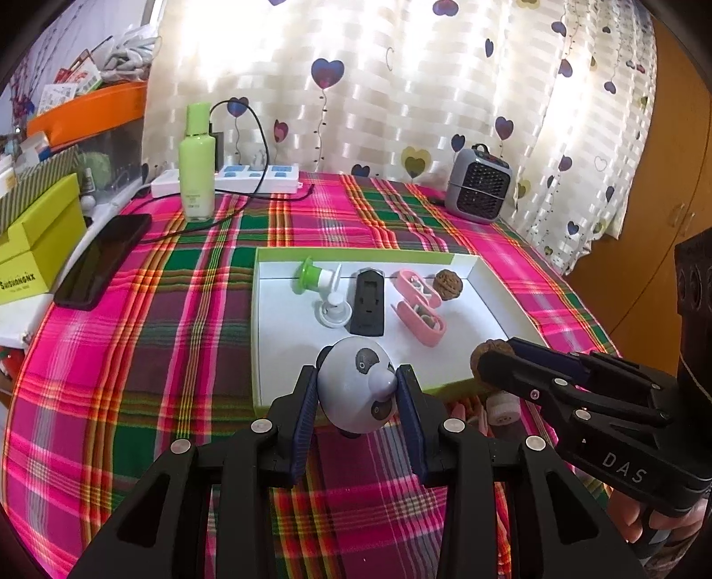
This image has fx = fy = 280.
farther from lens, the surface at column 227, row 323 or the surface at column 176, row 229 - The surface at column 176, row 229.
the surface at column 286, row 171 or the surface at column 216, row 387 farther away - The surface at column 286, row 171.
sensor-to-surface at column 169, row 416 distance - 13.4 cm.
